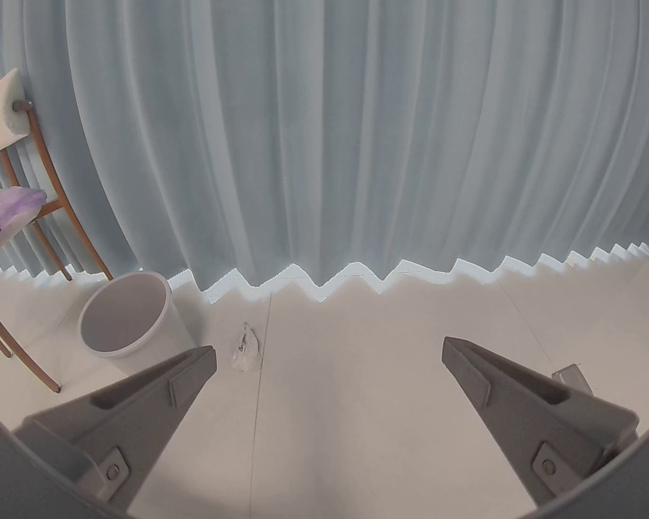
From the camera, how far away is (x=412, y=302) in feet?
2.441

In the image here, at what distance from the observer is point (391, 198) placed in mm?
591

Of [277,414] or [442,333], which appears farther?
[442,333]

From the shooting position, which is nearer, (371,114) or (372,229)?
(371,114)

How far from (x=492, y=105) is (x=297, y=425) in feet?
2.726

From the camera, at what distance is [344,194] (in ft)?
1.971

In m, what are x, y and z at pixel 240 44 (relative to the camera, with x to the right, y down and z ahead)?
(-0.171, -0.411, 0.360)

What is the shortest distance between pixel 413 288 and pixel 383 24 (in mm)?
729

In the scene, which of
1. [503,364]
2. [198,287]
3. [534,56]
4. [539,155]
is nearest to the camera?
[503,364]

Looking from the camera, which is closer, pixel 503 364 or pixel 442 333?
pixel 503 364

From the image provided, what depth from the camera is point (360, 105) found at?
0.457 meters

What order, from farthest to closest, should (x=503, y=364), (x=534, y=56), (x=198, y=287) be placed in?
(x=198, y=287) > (x=534, y=56) > (x=503, y=364)

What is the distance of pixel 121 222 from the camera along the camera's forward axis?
59.7cm

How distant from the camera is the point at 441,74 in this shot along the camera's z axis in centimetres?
38.7

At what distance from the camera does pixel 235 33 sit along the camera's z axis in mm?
340

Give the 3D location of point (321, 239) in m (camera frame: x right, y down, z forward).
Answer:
(-0.009, -0.051, 0.642)

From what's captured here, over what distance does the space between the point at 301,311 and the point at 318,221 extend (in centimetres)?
28.8

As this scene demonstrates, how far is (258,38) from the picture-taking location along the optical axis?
0.365 metres

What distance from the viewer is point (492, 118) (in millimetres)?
434

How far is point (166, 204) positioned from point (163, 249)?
25.3 cm

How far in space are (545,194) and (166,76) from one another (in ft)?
3.435

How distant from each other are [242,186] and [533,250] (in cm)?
99.6

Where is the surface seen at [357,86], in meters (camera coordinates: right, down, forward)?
(0.067, -0.352, 0.428)
